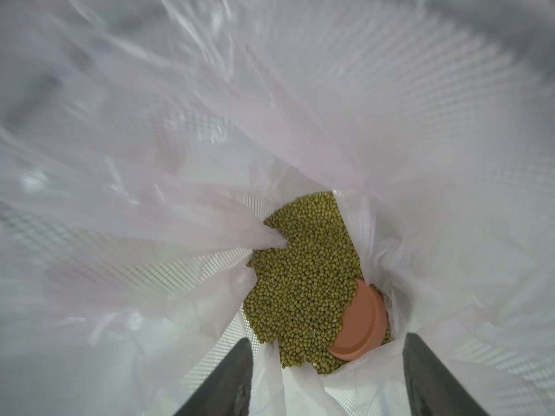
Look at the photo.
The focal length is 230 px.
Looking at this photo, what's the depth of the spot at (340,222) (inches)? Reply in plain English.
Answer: The spot at (340,222) is at a depth of 11.1 inches.
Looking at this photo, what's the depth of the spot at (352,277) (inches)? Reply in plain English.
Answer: The spot at (352,277) is at a depth of 10.1 inches.
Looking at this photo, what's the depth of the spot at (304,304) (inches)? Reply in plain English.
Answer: The spot at (304,304) is at a depth of 10.1 inches.
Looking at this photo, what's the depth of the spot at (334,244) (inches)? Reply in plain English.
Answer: The spot at (334,244) is at a depth of 10.8 inches.
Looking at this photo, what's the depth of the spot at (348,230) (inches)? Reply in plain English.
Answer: The spot at (348,230) is at a depth of 10.6 inches.
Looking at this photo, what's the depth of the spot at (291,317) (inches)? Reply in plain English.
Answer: The spot at (291,317) is at a depth of 10.2 inches.
